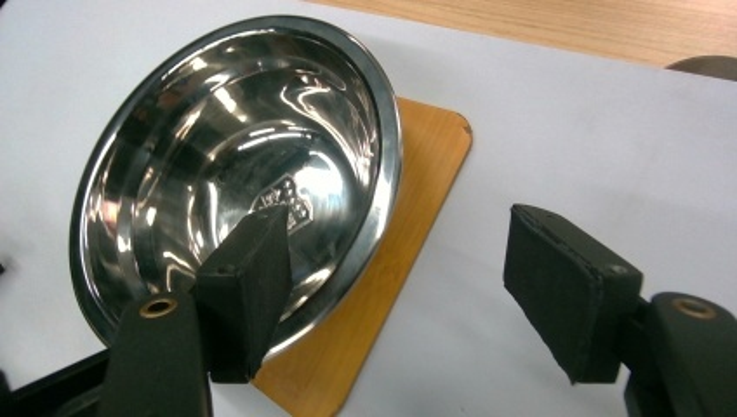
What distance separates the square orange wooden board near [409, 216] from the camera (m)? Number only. 0.15
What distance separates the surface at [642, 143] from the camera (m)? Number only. 0.14
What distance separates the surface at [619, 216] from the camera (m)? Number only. 0.13
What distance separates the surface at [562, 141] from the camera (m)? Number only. 0.15
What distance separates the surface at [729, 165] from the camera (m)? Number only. 0.13
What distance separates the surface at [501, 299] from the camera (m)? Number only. 0.14
